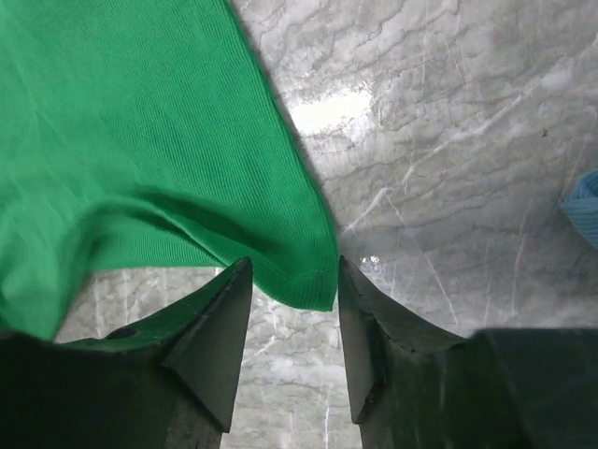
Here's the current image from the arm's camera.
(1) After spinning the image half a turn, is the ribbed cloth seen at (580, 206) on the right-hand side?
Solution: No
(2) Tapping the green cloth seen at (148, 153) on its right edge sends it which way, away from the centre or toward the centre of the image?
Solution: Away from the centre
